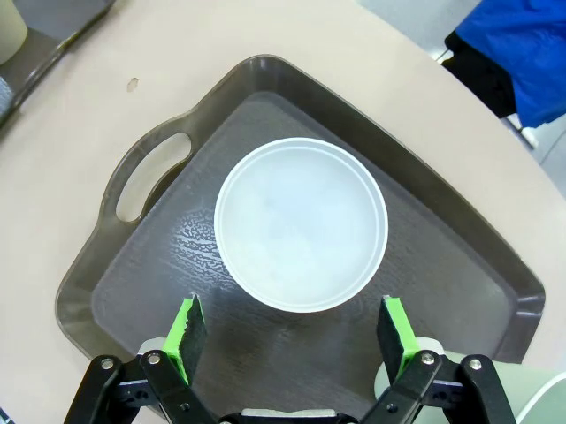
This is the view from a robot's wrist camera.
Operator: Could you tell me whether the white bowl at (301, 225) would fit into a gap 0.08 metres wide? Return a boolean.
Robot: False
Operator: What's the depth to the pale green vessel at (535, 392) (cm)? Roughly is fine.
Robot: Maybe 10 centimetres.
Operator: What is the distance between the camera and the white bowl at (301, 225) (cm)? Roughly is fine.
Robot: 25 centimetres from the camera.
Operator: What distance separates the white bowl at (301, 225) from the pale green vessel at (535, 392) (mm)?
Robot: 195 millimetres
